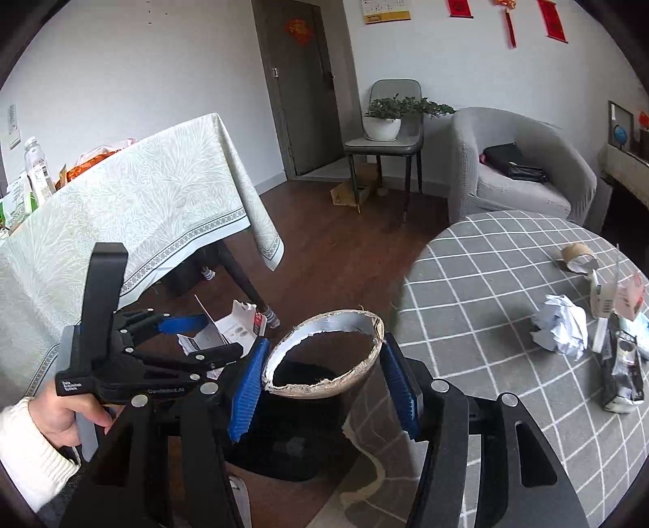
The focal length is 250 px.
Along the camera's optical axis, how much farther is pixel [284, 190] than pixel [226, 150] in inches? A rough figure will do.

64

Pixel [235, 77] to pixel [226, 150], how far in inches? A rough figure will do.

67

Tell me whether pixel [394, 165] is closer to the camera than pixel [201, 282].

no

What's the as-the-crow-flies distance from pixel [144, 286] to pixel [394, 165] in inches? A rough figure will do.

67

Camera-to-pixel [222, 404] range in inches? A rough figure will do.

3

